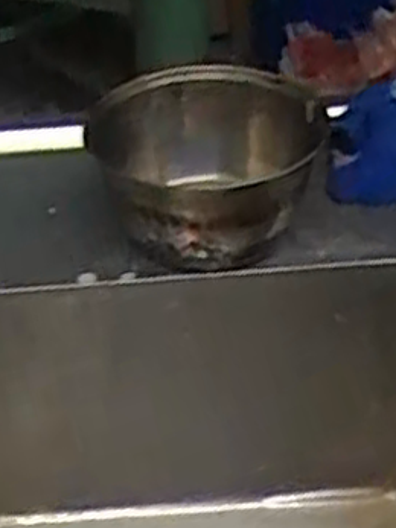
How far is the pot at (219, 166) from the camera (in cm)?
85.7
